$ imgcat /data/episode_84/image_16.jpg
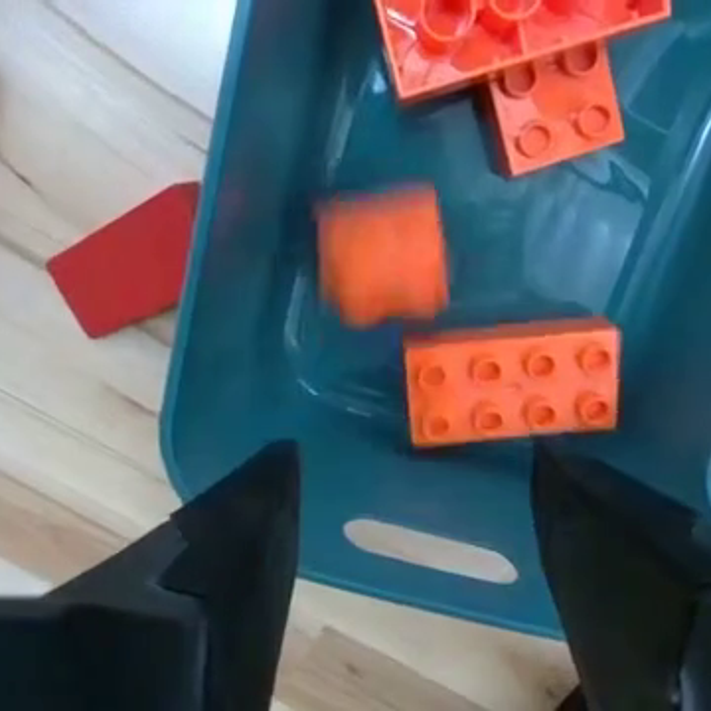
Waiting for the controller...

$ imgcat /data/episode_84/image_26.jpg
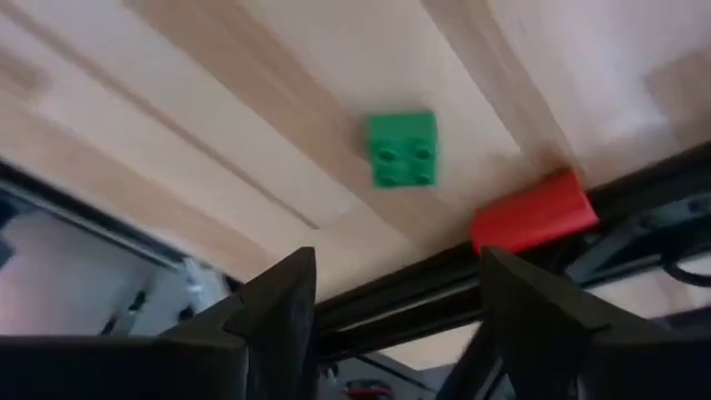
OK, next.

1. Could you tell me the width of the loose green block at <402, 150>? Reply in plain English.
That'd be about 33 millimetres.
